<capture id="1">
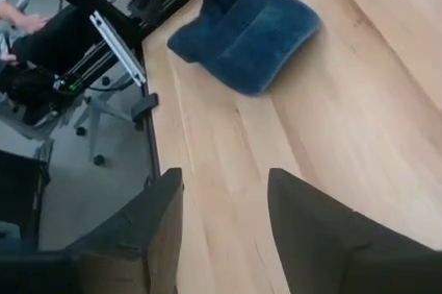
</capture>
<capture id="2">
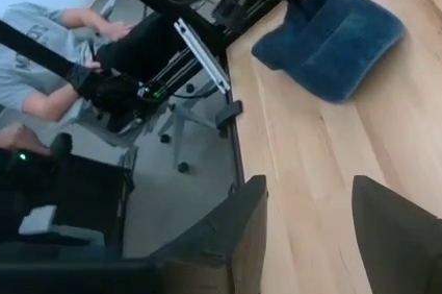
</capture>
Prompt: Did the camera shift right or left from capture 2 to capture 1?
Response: right

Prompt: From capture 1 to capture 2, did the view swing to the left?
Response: yes

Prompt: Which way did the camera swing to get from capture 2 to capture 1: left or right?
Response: right

